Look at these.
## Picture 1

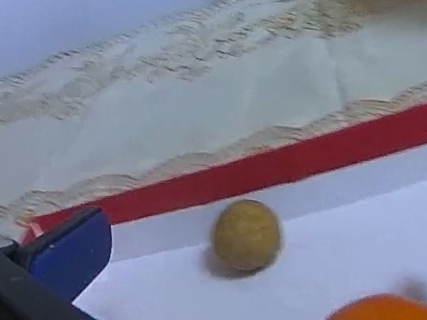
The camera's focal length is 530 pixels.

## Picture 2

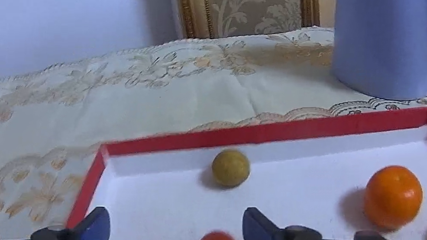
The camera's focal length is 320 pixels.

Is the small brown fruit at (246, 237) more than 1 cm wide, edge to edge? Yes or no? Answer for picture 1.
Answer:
yes
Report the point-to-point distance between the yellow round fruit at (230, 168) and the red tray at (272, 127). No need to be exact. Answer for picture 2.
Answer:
The distance of the yellow round fruit at (230, 168) from the red tray at (272, 127) is about 5 cm.
